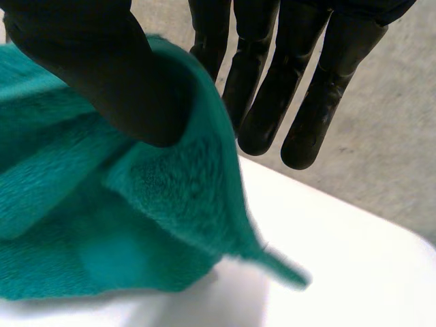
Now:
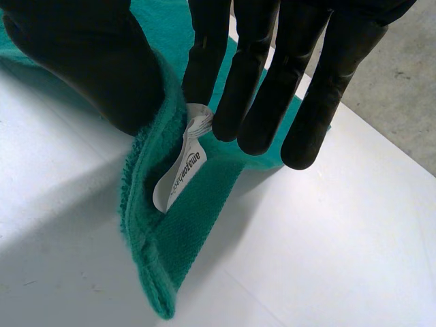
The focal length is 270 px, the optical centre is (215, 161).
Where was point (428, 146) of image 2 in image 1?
[393, 204]
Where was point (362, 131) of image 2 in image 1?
[330, 209]
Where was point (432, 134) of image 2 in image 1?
[391, 194]
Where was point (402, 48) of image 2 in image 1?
[336, 129]
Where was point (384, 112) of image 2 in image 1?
[344, 184]
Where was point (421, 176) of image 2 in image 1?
[399, 238]
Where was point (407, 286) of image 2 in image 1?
out of view
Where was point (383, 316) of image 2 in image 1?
out of view
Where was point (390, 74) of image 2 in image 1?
[335, 152]
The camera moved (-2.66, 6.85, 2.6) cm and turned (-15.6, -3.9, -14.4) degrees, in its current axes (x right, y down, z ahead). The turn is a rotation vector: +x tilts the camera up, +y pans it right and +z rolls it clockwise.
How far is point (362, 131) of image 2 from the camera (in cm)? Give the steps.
In image 1: (330, 209)
Lens distortion: small
With the camera's turn undone = (330, 209) rotated by (15.6, 3.9, 14.4) degrees = (342, 166)
Shift in y = 166 - 131 = 35 px
Pixels from centre = 166 - 161 = 5 px
Depth = (focal length · move down - pixels from centre · move ahead) / shift = (270 · 6.85 - 5 · 2.6) / 35 = (1849.5 - 13) / 35 = 1836.5 / 35 = 52.5 cm
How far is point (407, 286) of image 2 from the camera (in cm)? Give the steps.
In image 1: out of view, so can't triangulate
Depth by eye ≈ 23.8 cm
